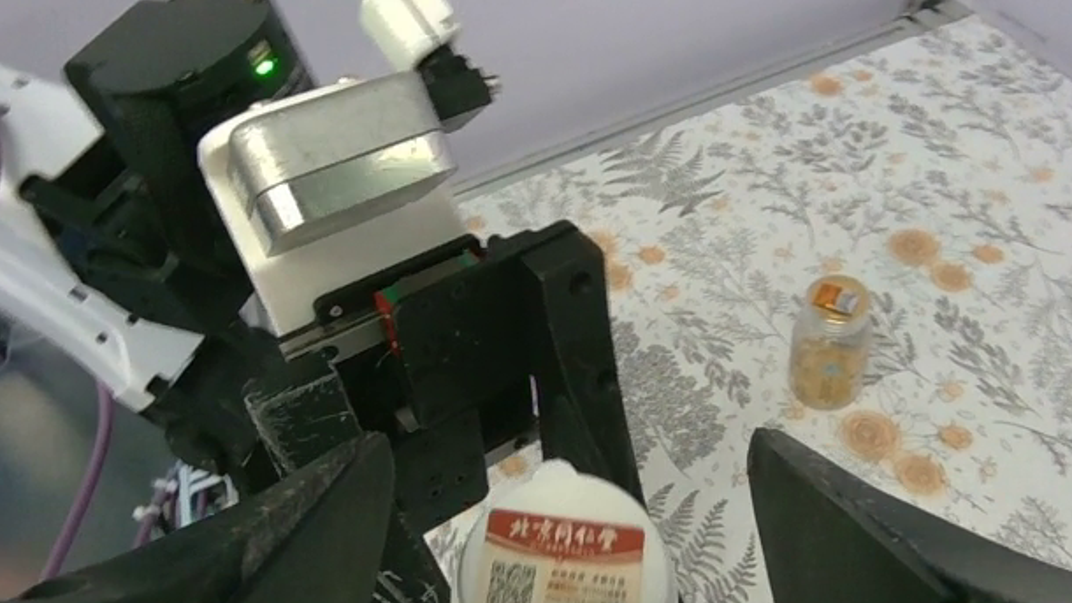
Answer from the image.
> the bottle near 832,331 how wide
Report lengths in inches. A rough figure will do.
2 inches wide.
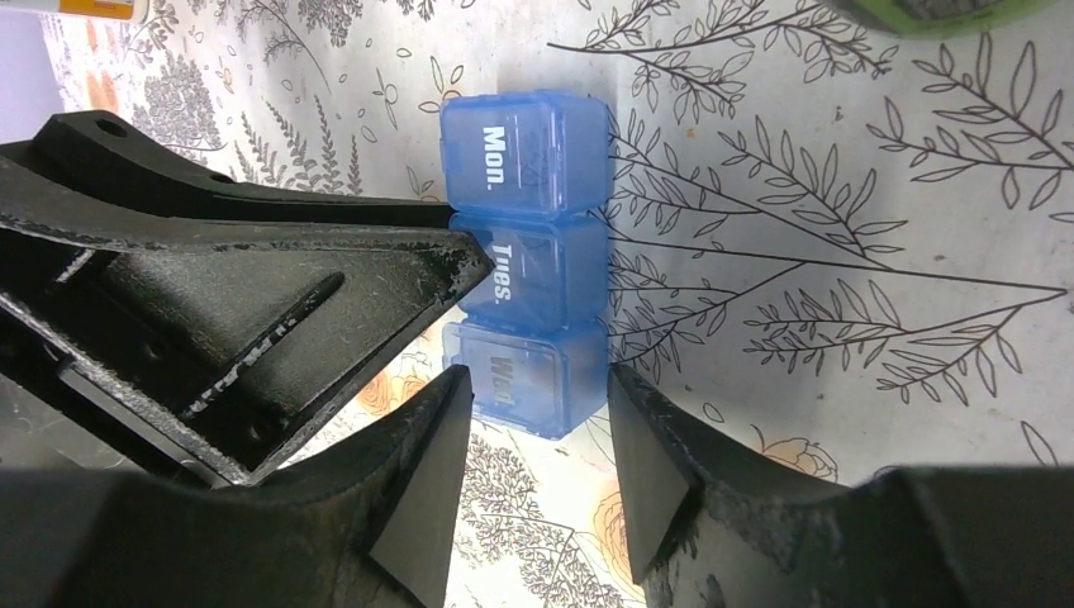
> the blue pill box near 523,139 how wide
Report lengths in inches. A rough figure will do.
1 inch wide.
